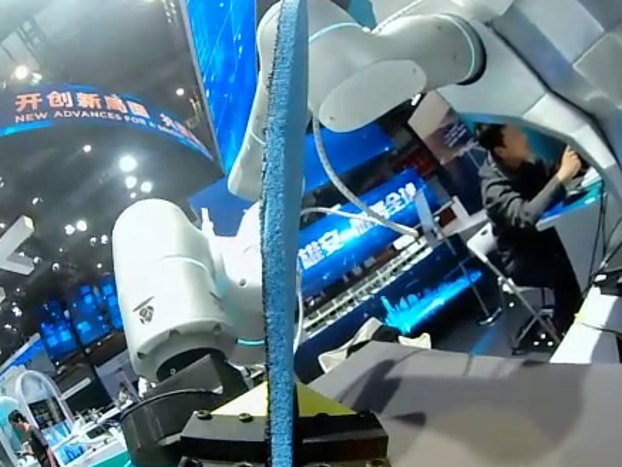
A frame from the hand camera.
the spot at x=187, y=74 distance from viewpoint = 4.1 meters
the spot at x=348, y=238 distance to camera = 2.5 meters
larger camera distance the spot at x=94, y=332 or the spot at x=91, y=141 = the spot at x=94, y=332
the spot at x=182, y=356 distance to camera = 0.2 meters
